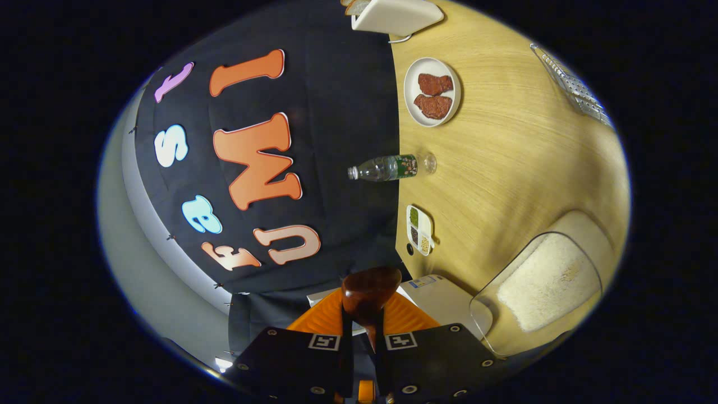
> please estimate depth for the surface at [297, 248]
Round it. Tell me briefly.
From the viewpoint of this photo, the surface at [297, 248] is 83 cm away.
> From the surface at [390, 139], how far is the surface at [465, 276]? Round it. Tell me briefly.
The surface at [465, 276] lies at a distance from the surface at [390, 139] of about 59 cm.
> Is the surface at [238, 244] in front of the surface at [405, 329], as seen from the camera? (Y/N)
N
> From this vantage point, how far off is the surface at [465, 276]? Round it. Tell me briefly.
Seen from the camera, the surface at [465, 276] lies at a depth of 39 cm.
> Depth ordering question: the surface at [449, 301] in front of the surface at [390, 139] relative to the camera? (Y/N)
Y
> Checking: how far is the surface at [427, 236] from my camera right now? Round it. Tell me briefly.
The range from the camera to the surface at [427, 236] is 56 cm.
